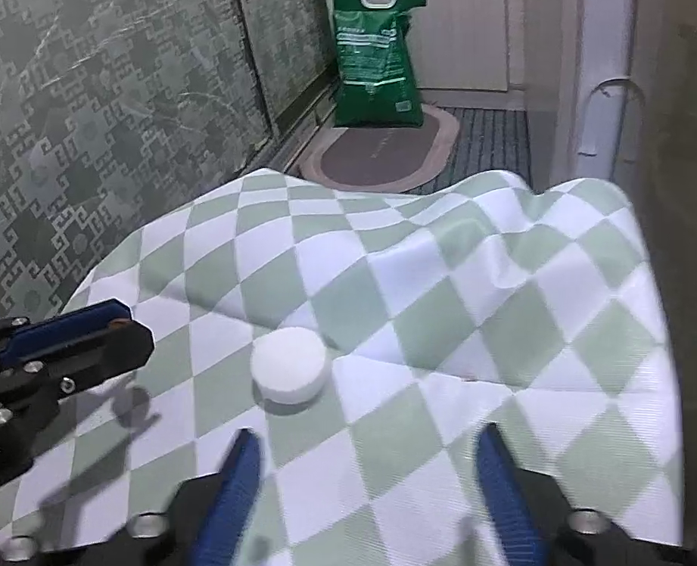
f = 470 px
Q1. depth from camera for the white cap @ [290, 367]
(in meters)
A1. 0.174 meters

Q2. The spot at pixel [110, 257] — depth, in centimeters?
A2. 24.4 centimeters

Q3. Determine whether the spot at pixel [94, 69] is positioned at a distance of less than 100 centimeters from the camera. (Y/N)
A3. Y

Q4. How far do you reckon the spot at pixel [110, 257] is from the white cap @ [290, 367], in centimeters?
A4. 14.4 centimeters

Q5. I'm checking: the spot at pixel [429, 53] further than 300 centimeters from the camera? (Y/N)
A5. N

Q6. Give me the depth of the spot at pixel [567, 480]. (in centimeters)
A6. 12.1 centimeters

